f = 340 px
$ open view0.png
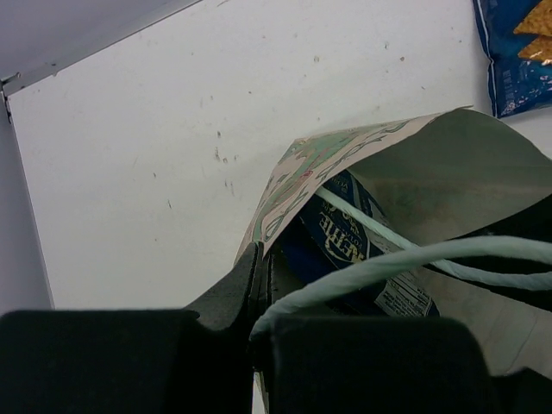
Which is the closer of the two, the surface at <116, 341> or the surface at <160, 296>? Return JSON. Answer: {"value": "surface at <116, 341>"}
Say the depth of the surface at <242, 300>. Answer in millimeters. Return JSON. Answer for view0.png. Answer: {"value_mm": 89}
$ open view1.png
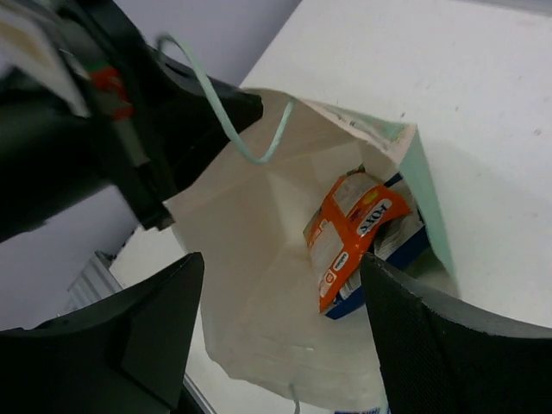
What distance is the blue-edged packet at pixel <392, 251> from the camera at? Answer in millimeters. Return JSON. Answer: {"value_mm": 297}
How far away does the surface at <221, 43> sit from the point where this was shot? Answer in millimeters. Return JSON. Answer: {"value_mm": 624}
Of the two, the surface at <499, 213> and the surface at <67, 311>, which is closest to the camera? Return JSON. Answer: {"value": "surface at <499, 213>"}
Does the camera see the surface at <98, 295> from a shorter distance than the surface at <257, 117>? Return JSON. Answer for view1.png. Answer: {"value": false}
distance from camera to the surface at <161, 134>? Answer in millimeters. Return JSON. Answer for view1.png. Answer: {"value_mm": 159}
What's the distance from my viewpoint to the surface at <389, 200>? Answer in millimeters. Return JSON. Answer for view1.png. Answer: {"value_mm": 321}
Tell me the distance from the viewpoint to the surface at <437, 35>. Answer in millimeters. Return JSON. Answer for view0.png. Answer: {"value_mm": 418}
